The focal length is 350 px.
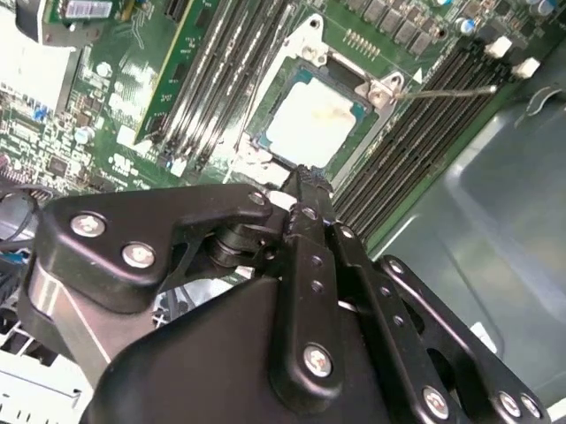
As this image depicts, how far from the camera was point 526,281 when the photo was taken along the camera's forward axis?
0.144m

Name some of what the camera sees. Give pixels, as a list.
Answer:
- thin wire locking lever (453, 92)

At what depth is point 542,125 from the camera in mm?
179

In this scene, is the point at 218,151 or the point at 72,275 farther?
the point at 218,151

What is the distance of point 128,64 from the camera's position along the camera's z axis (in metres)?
0.202

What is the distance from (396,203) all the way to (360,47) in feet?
0.337

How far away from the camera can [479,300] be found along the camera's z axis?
0.160 meters

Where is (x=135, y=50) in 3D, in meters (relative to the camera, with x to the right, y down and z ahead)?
(-0.083, -0.091, 0.198)

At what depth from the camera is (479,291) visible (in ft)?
0.531

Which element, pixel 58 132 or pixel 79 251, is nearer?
pixel 79 251

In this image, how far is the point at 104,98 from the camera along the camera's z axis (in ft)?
0.697

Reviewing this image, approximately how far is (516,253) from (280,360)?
0.141 metres

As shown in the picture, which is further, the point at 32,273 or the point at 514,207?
the point at 514,207

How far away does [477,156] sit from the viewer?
21.3 cm

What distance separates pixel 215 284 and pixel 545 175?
0.240 metres

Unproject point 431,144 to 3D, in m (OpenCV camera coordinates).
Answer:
(0.093, -0.041, 0.217)

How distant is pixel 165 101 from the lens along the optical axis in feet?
0.644

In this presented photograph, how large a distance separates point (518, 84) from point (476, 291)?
0.123 m
